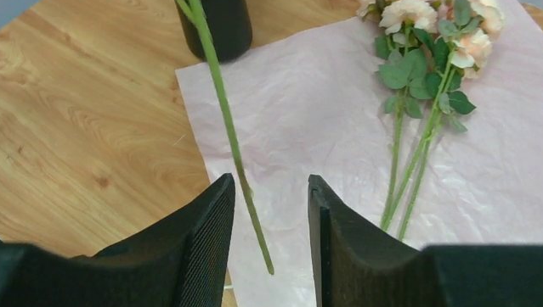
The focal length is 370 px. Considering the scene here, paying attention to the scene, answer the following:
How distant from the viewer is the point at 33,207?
0.448 meters

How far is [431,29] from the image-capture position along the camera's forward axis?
0.477m

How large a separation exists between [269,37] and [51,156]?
34.1 centimetres

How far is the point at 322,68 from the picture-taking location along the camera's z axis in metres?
0.513

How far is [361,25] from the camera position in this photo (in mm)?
546

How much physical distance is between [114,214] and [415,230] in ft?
1.135

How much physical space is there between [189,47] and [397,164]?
0.335m

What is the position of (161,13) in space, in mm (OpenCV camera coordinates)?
(-179, -227, 588)

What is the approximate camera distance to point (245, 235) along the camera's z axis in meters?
0.409

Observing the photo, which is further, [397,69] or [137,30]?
[137,30]

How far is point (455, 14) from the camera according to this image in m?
0.456

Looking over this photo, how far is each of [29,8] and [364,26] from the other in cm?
55.5

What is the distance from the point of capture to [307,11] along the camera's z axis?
0.571 m

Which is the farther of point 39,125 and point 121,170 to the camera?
point 39,125

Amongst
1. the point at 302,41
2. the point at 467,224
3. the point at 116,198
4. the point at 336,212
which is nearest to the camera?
the point at 336,212

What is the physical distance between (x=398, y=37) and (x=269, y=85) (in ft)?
0.635

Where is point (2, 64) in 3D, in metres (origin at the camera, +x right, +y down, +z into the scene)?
(-0.404, -0.136, 0.557)

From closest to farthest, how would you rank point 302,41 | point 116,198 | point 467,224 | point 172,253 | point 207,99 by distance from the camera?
point 172,253, point 467,224, point 116,198, point 207,99, point 302,41

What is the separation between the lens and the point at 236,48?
1.688ft

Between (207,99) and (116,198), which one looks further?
(207,99)

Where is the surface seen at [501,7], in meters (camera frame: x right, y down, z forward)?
(0.360, -0.229, 0.540)

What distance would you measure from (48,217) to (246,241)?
0.238 m

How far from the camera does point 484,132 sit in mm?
453
